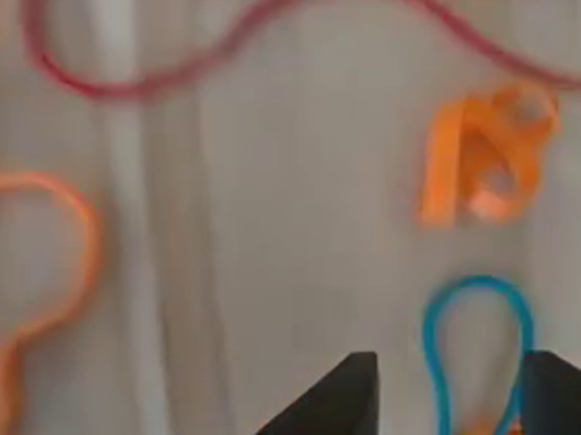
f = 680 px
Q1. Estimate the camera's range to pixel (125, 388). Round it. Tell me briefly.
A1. In camera coordinates, pixel (125, 388) has a depth of 14 centimetres.

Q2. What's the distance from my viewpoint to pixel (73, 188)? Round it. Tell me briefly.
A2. Along the camera's viewing axis, pixel (73, 188) is 15 centimetres out.

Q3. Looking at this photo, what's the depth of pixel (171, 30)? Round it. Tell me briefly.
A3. The estimated depth of pixel (171, 30) from the camera is 15 centimetres.

